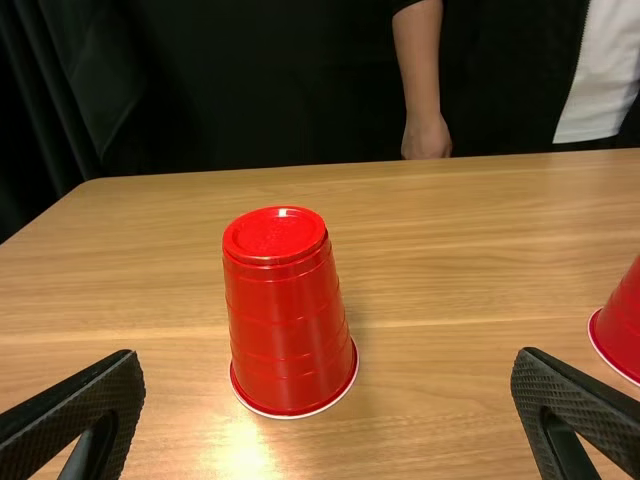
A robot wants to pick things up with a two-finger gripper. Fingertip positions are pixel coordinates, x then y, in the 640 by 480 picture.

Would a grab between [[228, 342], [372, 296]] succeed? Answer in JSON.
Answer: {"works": false, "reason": "misses"}

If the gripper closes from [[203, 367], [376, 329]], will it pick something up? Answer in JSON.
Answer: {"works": false, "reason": "misses"}

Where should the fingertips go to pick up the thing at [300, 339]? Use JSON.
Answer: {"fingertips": [[207, 295], [352, 271]]}

